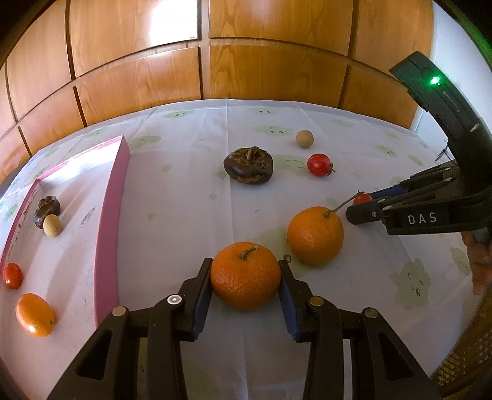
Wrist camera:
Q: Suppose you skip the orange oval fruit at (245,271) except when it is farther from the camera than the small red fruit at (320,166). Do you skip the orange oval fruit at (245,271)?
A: Yes
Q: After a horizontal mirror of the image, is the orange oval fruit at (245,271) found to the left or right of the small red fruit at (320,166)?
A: Right
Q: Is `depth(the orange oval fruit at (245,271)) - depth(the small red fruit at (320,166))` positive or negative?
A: Negative
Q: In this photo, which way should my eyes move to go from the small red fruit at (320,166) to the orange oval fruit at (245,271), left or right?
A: Left
